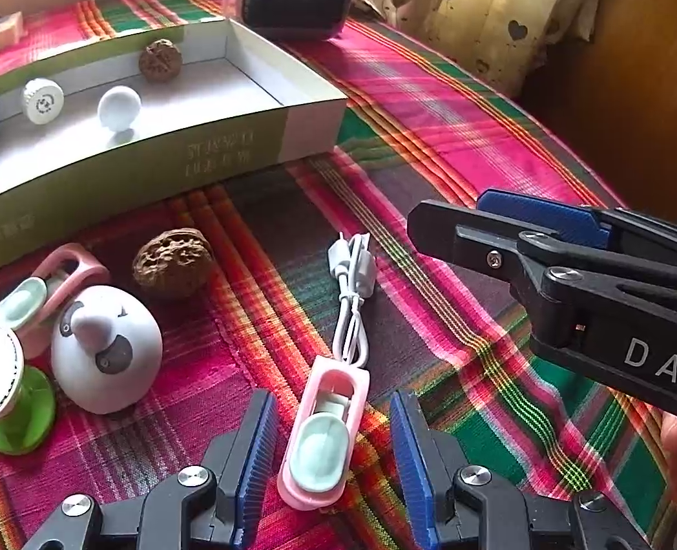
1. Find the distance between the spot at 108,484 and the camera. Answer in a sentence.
The image puts the spot at 108,484 at a depth of 9.5 centimeters.
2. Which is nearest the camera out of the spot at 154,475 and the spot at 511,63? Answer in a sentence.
Of the two, the spot at 154,475 and the spot at 511,63, the one nearest the camera is the spot at 154,475.
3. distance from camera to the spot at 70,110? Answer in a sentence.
The estimated depth of the spot at 70,110 from the camera is 19.6 centimeters.
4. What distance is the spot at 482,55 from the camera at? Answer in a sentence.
In this image, the depth of the spot at 482,55 is roughly 79.0 centimeters.
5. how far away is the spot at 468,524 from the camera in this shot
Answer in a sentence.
The estimated depth of the spot at 468,524 from the camera is 6.4 centimeters.
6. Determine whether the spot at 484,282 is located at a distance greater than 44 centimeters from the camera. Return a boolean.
False
